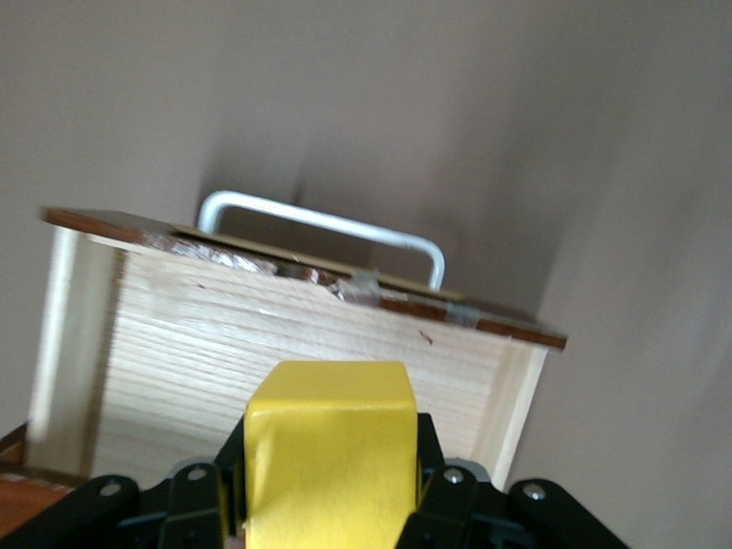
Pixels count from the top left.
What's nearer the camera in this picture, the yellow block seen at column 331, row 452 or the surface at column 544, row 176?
The yellow block seen at column 331, row 452 is the nearer one.

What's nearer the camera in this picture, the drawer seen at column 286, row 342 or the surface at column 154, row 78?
The drawer seen at column 286, row 342 is the nearer one.

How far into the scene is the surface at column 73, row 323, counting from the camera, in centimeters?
The camera is 29.3 cm from the surface at column 73, row 323.

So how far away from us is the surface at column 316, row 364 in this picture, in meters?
It's 0.162 m away.

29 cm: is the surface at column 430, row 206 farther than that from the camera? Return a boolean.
True

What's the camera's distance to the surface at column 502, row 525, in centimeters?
It's about 10.3 cm away.

